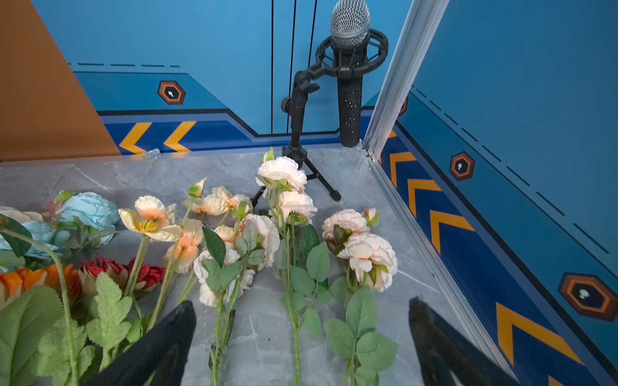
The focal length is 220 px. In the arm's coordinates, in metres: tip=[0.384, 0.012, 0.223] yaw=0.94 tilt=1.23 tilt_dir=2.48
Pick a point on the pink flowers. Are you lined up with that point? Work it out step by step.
Pink flowers: pixel (365, 252)
Spot straight below the gripper: (285, 374)
Offset right in the picture: about 0.096 m
Offset up in the picture: about 0.112 m
Picture right, in the arm's axes = (cos(yaw), sin(yaw)) = (cos(0.94), sin(0.94)) = (0.590, 0.808)
Picture up, in the arm's axes = (-sin(yaw), cos(yaw)) = (-0.808, 0.590)
Move = offset right * picture right + offset up * picture up = 0.096 * (0.590, 0.808) + 0.112 * (-0.808, 0.590) = (-0.034, 0.144) m
New position = tip + move = (0.384, 0.012) + (-0.034, 0.144) = (0.350, 0.156) m
Length of the move = sqrt((-0.034)^2 + 0.144^2) = 0.148 m
Lined up (within 0.02 m)? 0.148 >= 0.02, so no
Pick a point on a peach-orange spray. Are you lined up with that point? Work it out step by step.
Peach-orange spray: pixel (150, 216)
Spot straight below the gripper: (285, 374)
Offset right in the picture: about -0.183 m
Offset up in the picture: about 0.136 m
Picture right, in the arm's axes = (cos(yaw), sin(yaw)) = (cos(0.94), sin(0.94)) = (0.590, 0.808)
Picture up, in the arm's axes = (-sin(yaw), cos(yaw)) = (-0.808, 0.590)
Move = offset right * picture right + offset up * picture up = -0.183 * (0.590, 0.808) + 0.136 * (-0.808, 0.590) = (-0.218, -0.068) m
New position = tip + move = (0.384, 0.012) + (-0.218, -0.068) = (0.166, -0.056) m
Length of the move = sqrt((-0.218)^2 + (-0.068)^2) = 0.228 m
Lined up (within 0.02 m)? 0.228 >= 0.02, so no
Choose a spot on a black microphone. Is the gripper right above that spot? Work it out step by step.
Black microphone: pixel (349, 67)
Spot straight below the gripper: (285, 374)
Offset right in the picture: about 0.060 m
Offset up in the picture: about 0.279 m
Picture right, in the arm's axes = (cos(yaw), sin(yaw)) = (cos(0.94), sin(0.94)) = (0.590, 0.808)
Picture up, in the arm's axes = (-sin(yaw), cos(yaw)) = (-0.808, 0.590)
Move = offset right * picture right + offset up * picture up = 0.060 * (0.590, 0.808) + 0.279 * (-0.808, 0.590) = (-0.190, 0.213) m
New position = tip + move = (0.384, 0.012) + (-0.190, 0.213) = (0.194, 0.225) m
Length of the move = sqrt((-0.190)^2 + 0.213^2) = 0.285 m
Lined up (within 0.02 m)? 0.285 >= 0.02, so no
